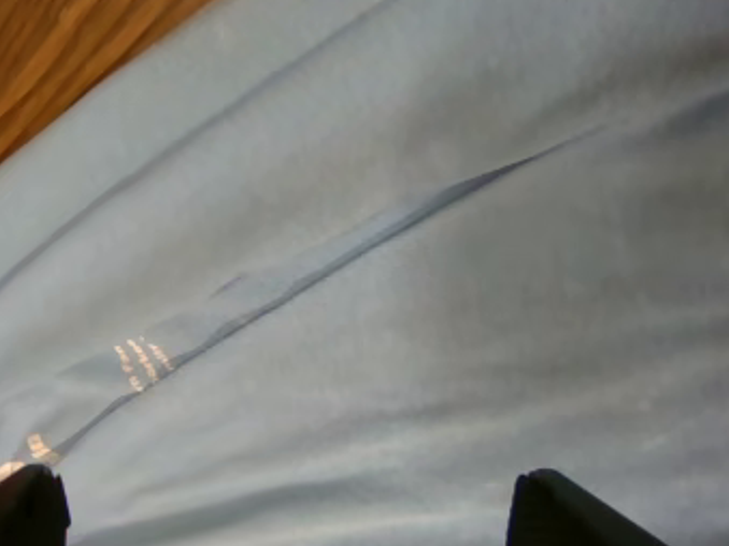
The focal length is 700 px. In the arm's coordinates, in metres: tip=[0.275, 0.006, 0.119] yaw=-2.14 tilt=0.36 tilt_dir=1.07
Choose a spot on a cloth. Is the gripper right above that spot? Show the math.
Cloth: pixel (510, 211)
Where the gripper would land: (444, 190)
Offset right in the picture ≈ 0.019 m
Offset up in the picture ≈ -0.004 m
Picture right, in the arm's axes = (cos(yaw), sin(yaw)) = (cos(-2.14), sin(-2.14)) = (-0.539, -0.842)
Picture up, in the arm's axes = (-sin(yaw), cos(yaw)) = (0.842, -0.539)
Move = offset right × picture right + offset up × picture up = 0.019 × (-0.539, -0.842) + (-0.004) × (0.842, -0.539) = (-0.014, -0.014) m
Goal = tip + move = (0.275, 0.006) + (-0.014, -0.014) = (0.261, -0.008) m
Distance to move = √((-0.014)² + (-0.014)²) = 0.01980 m
Lined up (within 0.02 m)? 0.01980 < 0.02, so yes
